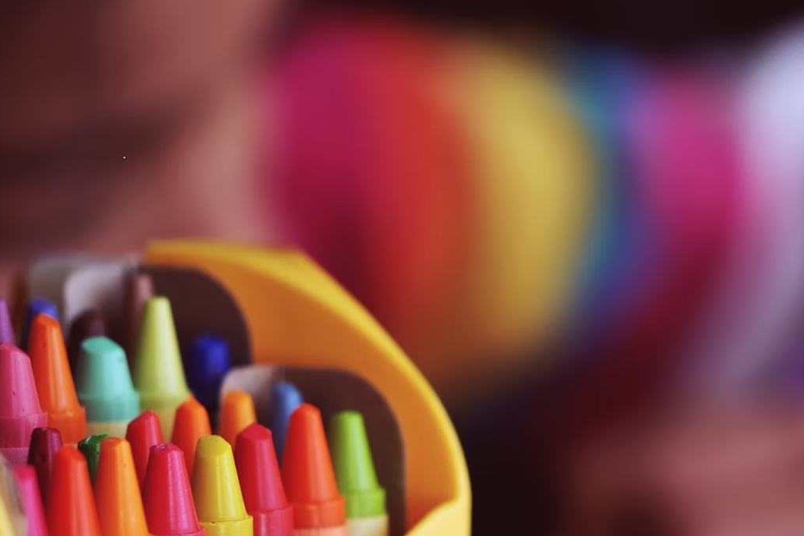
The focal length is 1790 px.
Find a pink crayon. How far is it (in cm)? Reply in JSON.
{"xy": [12, 401], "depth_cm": 27.8}
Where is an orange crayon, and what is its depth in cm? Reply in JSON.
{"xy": [126, 534], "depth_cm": 26.2}
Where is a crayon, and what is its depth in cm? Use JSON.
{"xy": [268, 519], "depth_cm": 27.7}
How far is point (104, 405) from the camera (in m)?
0.296
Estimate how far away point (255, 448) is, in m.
0.279
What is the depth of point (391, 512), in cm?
30.7
